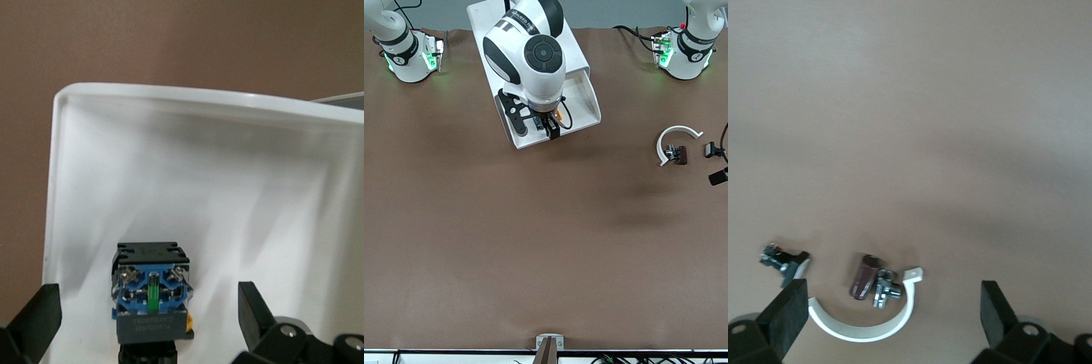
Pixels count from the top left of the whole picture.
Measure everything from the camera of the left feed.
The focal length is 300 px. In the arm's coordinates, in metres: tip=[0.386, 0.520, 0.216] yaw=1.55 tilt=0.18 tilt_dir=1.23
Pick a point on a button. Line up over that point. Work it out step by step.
Button: at (150, 320)
Spot straight below the gripper: (149, 287)
Error right in the picture ≈ -0.003 m
Error up in the picture ≈ 0.000 m
Picture right, in the arm's axes = (cos(yaw), sin(yaw)) = (cos(1.55), sin(1.55)) = (0.021, 1.000)
Picture up, in the arm's axes = (-sin(yaw), cos(yaw)) = (-1.000, 0.021)
Move = error right * picture right + error up * picture up = -0.003 * (0.021, 1.000) + 0.000 * (-1.000, 0.021) = (0.000, -0.003) m
Goal = tip + move = (0.386, 0.520) + (0.000, -0.003) = (0.386, 0.517) m
Length of the move = sqrt(0.000^2 + (-0.003)^2) = 0.003 m
Lined up already (within 0.02 m)? 0.003 < 0.02, so yes
